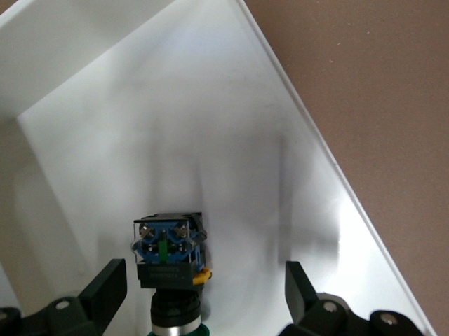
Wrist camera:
**Question:** How far does the spot at pixel <64, 125> sit from the button seen at <168, 269>? No need to be exact.
**Answer:** 13 cm

**Question:** Quick one: depth of the button seen at <168, 269>? No need to be exact.
**Answer:** Its depth is about 15 cm.

**Question:** Depth of the spot at pixel <183, 122> from the viewer? No need to be exact.
**Answer:** The spot at pixel <183, 122> sits about 17 cm away.

**Question:** what is distance of the spot at pixel <280, 33> to the camera
No need to be exact.
**Answer:** The spot at pixel <280, 33> sits about 23 cm away.

**Question:** How far from the camera would you say the spot at pixel <400, 282> is? No need to be exact.
**Answer:** Estimated at 15 cm.

**Question:** Depth estimate for the spot at pixel <24, 49>, please. No need to be exact.
**Answer:** Somewhere near 15 cm.

**Question:** distance from camera to the spot at pixel <64, 125>? No need to be exact.
**Answer:** It's 19 cm away.

**Question:** What depth would a depth sensor at the camera report for the spot at pixel <265, 238>? No need to be exact.
**Answer:** 17 cm, roughly.

